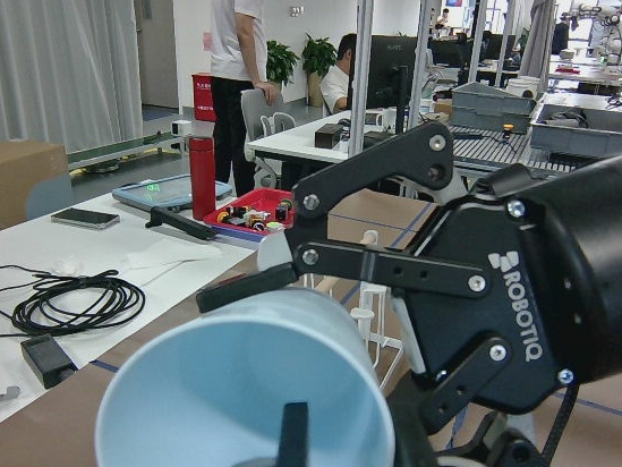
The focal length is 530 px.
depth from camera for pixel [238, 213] It's about 138.5 centimeters away.
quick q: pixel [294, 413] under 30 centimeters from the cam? yes
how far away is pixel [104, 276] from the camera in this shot It's 108.6 centimeters away.
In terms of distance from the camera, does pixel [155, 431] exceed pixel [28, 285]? no
